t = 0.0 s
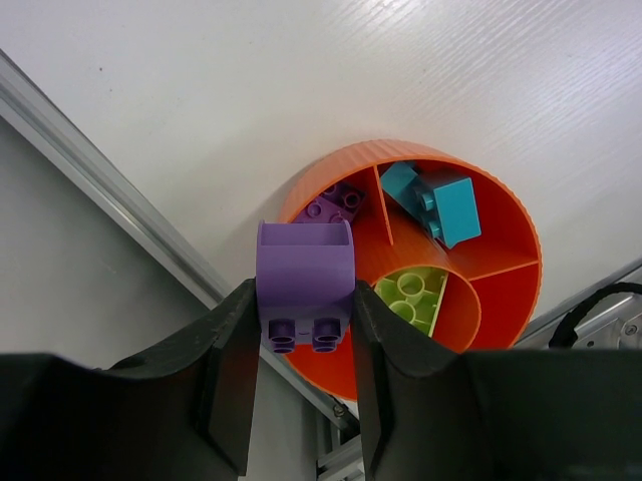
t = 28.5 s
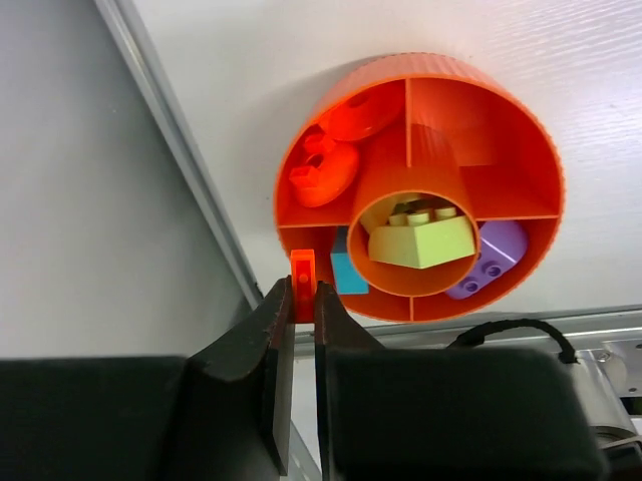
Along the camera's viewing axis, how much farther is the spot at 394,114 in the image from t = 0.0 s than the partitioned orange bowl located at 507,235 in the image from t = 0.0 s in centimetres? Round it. 5
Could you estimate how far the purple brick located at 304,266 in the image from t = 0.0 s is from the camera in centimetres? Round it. 13
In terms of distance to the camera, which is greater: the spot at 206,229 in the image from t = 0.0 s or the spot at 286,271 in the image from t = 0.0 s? spot at 206,229 in the image from t = 0.0 s
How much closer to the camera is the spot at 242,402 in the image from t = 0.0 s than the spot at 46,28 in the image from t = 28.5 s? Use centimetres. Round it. 19
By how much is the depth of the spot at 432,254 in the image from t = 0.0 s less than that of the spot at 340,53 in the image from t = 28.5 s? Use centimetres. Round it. 6
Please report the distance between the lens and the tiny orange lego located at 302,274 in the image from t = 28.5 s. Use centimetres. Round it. 14
